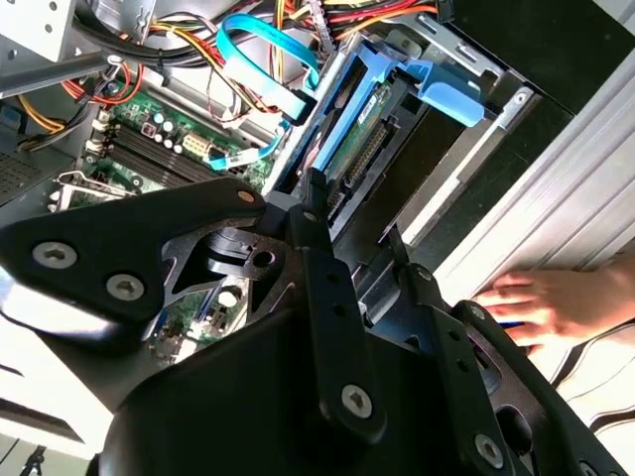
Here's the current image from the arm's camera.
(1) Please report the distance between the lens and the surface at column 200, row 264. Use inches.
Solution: Seen from the camera, the surface at column 200, row 264 lies at a depth of 4.3 inches.
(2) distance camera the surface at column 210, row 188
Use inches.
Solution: Measured from the camera, the surface at column 210, row 188 is 4.2 inches away.
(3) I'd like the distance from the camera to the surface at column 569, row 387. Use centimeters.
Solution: The depth of the surface at column 569, row 387 is 50.4 centimeters.
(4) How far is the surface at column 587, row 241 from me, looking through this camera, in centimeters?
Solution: The distance between the lens and the surface at column 587, row 241 is 40.7 centimeters.
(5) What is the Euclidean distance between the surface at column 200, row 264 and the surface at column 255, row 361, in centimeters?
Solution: Measured in 3D, the distance from the surface at column 200, row 264 to the surface at column 255, row 361 is 4.5 centimeters.
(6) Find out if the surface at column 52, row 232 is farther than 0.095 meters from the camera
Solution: nope
